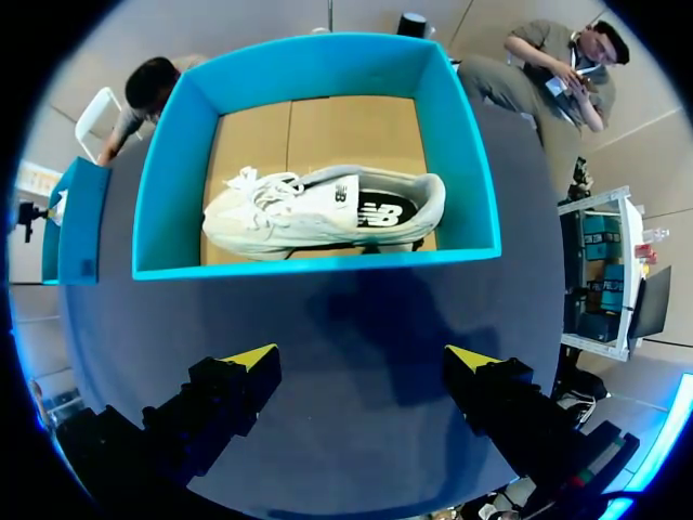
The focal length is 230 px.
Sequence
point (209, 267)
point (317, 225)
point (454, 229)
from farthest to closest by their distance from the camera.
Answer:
point (454, 229)
point (317, 225)
point (209, 267)

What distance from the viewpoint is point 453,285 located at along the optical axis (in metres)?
0.316

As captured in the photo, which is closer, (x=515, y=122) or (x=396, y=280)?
(x=396, y=280)

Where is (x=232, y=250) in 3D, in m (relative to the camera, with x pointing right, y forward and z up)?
(-0.157, 0.245, 0.019)

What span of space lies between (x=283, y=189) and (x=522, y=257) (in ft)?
1.256

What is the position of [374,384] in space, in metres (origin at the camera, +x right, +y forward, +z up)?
(0.018, 0.303, -0.172)

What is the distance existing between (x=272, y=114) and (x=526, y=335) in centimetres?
59.1

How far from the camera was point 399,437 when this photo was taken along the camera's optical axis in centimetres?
30.2

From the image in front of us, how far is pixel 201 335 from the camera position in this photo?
0.939 feet

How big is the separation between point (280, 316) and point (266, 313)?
0.021 metres

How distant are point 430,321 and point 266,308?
0.763ft

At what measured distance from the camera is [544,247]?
0.333 metres

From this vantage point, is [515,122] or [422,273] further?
[515,122]

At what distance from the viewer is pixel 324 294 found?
0.992ft

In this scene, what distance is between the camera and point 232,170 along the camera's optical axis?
293 millimetres

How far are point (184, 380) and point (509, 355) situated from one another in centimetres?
58.5

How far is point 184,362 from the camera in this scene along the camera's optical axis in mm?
281

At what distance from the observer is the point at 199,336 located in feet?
0.938

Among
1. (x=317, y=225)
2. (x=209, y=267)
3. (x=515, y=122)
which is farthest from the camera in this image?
(x=515, y=122)

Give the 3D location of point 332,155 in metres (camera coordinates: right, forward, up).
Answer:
(-0.043, 0.305, 0.163)

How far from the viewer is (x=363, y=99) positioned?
310 mm

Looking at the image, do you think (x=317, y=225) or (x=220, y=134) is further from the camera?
(x=220, y=134)

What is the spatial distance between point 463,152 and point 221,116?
0.406 meters
